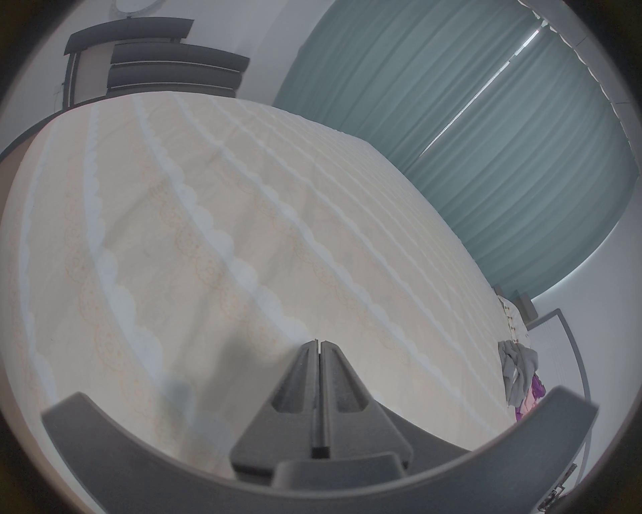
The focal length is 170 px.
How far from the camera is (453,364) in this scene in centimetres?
18.8

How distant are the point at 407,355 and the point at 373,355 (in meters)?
0.050

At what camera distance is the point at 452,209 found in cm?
115.1

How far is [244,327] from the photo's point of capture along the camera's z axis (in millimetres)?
97

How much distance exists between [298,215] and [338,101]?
1751mm

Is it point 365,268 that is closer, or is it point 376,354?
point 376,354

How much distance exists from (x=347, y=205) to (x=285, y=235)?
5.33 inches

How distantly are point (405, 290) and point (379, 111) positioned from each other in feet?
5.194

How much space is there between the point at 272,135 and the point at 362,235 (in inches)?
9.85

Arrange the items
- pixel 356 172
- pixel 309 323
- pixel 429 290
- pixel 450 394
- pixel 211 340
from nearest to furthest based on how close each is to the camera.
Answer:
pixel 211 340
pixel 309 323
pixel 450 394
pixel 429 290
pixel 356 172

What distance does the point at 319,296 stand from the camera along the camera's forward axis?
140 mm

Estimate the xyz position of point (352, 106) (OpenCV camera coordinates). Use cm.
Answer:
(28.0, -131.7, 121.0)

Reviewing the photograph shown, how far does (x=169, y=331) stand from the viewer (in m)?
0.072

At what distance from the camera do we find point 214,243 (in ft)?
0.375

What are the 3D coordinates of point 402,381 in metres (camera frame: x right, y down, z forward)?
(0.077, 0.117, 0.132)

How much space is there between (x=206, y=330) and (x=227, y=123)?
310mm

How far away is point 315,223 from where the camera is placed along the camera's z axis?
0.620 ft

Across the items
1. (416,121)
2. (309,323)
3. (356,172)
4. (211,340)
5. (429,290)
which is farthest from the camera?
(416,121)

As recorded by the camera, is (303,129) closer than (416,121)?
Yes

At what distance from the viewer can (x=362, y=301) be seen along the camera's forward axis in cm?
16.3

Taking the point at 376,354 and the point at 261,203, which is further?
the point at 261,203

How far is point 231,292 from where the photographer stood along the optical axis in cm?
10.4

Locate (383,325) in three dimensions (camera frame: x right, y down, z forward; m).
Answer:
(0.061, 0.067, 0.159)
